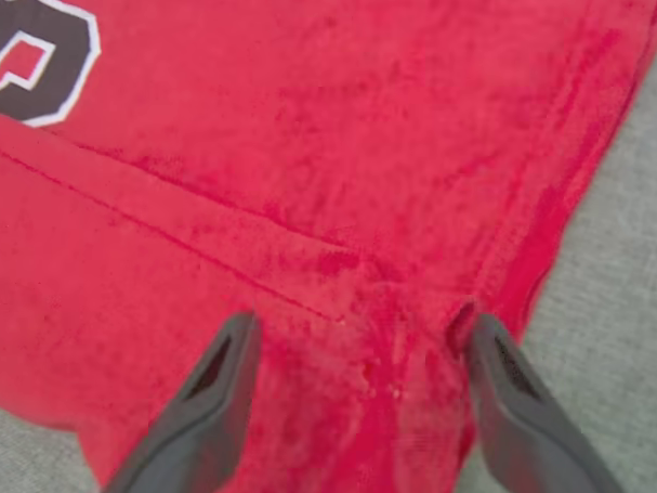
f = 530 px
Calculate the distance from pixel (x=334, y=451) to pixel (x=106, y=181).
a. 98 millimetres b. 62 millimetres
a.
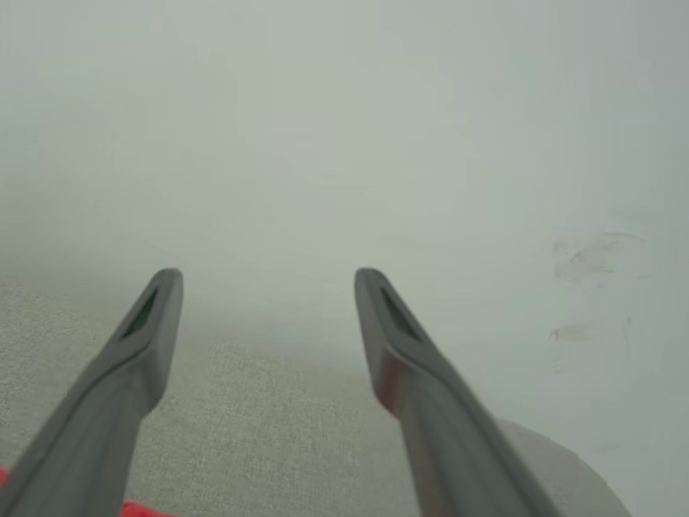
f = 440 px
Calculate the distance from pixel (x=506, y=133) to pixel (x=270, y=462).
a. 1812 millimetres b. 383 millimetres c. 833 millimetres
b.
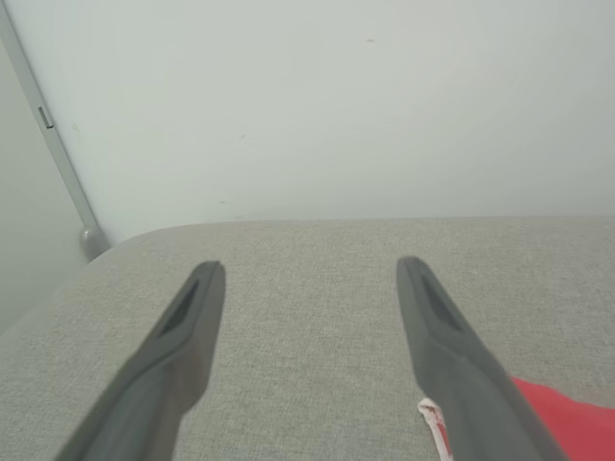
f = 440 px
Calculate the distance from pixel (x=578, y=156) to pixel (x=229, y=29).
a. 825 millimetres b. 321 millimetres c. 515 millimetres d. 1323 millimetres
c.
